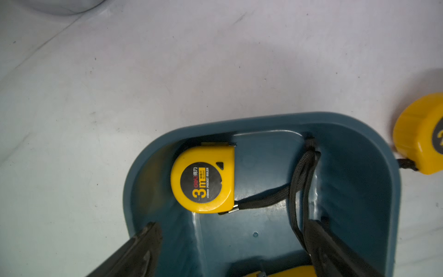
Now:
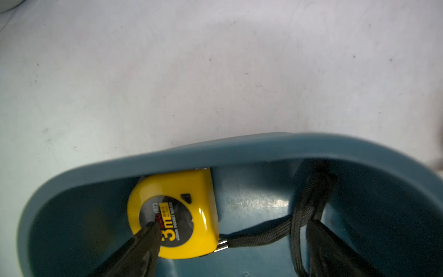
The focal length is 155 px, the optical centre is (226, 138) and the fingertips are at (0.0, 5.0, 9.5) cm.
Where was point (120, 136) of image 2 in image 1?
[161, 121]
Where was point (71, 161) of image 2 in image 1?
[112, 141]
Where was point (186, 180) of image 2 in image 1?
[222, 152]
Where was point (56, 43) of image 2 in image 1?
[115, 44]
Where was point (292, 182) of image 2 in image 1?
[289, 160]
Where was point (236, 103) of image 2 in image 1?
[256, 100]
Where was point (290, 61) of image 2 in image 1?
[295, 73]
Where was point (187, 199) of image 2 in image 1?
[220, 166]
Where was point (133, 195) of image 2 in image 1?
[180, 162]
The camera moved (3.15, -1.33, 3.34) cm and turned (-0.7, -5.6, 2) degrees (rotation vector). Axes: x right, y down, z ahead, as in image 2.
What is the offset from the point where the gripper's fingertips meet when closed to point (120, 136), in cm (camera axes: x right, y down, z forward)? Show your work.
In image 1: (161, 121)
Lens distortion: small
Corrected for the turn = (161, 121) rotated by (0.7, 5.6, -2) degrees = (178, 122)
Shift in x = 178 - 120 = 58 px
Pixels from centre = 178 - 226 = -48 px
Depth = (focal length · move right - pixels from centre · move ahead) / shift = (155 · 3.15 - (-48) · 3.34) / 58 = (488.25 - (-160.32)) / 58 = 648.57 / 58 = 11.2 cm
Right of the camera = (x - centre x) · depth / focal length = (120 - 226) · 11.2 / 155 = -7.7 cm
Down from the camera = (y - centre y) · depth / focal length = (136 - 138) · 11.2 / 155 = -0.1 cm
Offset = (right, down, depth) - fingertips = (-7.7, -0.1, 11.2) - (0.0, 5.0, 9.5) = (-7.7, -5.1, 1.7) cm
Would the fingertips close on that exact spot? no
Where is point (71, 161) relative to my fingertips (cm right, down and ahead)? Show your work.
In image 1: (112, 141)
Lens distortion: small
Corrected for the turn = (112, 141) rotated by (0.7, 5.6, -2) degrees = (134, 142)
Shift in x = 134 - 71 = 63 px
Pixels from centre = 134 - 226 = -92 px
Depth = (focal length · move right - pixels from centre · move ahead) / shift = (155 · 3.15 - (-92) · 3.34) / 63 = (488.25 - (-307.28)) / 63 = 795.53 / 63 = 12.6 cm
Right of the camera = (x - centre x) · depth / focal length = (71 - 226) · 12.6 / 155 = -12.6 cm
Down from the camera = (y - centre y) · depth / focal length = (161 - 138) · 12.6 / 155 = 1.9 cm
Offset = (right, down, depth) - fingertips = (-12.6, 1.9, 12.6) - (0.0, 5.0, 9.5) = (-12.6, -3.1, 3.1) cm
Would the fingertips close on that exact spot? no
